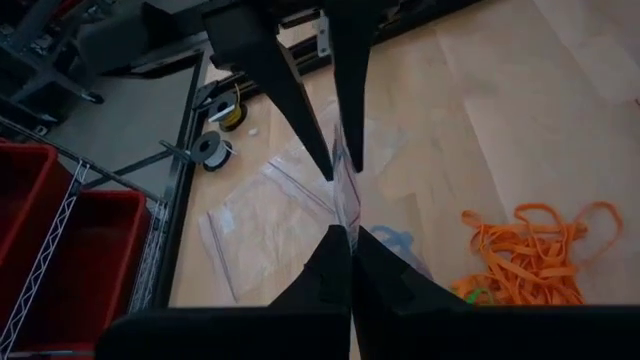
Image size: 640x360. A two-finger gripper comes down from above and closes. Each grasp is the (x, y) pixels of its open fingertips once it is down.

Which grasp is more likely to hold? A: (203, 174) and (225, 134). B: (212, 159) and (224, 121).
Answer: A

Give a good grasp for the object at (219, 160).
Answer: [[199, 171], [229, 135]]

